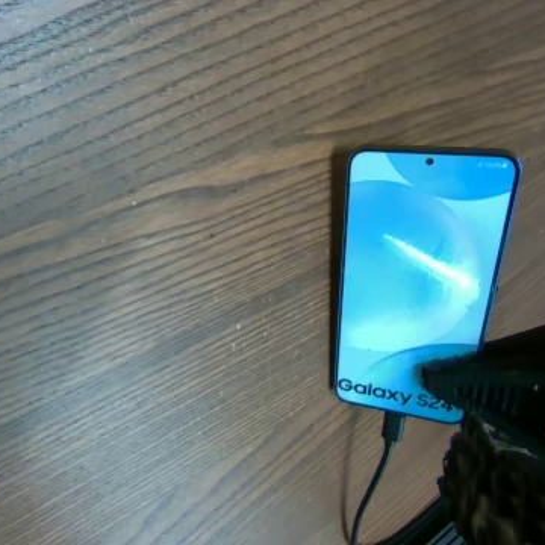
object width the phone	7.5 centimetres.
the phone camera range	23.3 centimetres.
